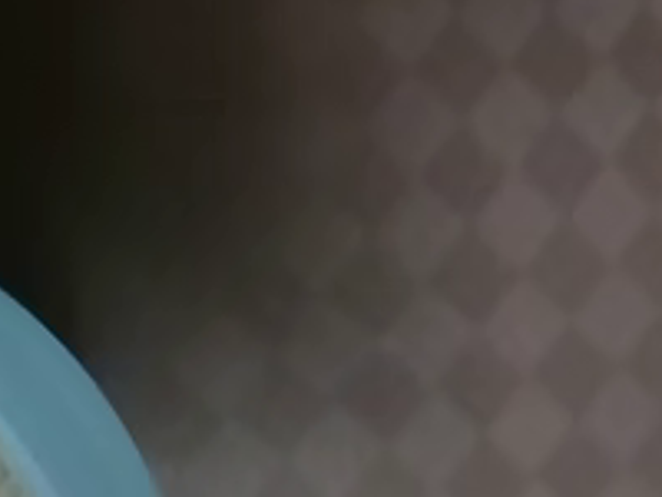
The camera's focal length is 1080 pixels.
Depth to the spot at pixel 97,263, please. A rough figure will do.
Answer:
17 cm
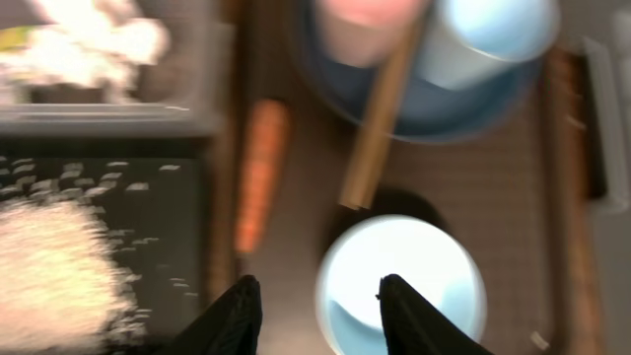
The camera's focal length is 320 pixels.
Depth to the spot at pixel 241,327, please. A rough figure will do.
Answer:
8 cm
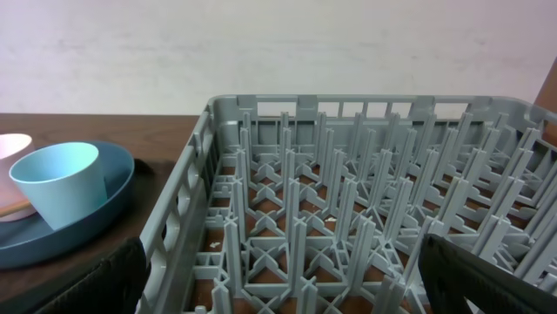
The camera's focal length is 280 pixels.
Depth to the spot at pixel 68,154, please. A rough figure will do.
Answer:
31 cm
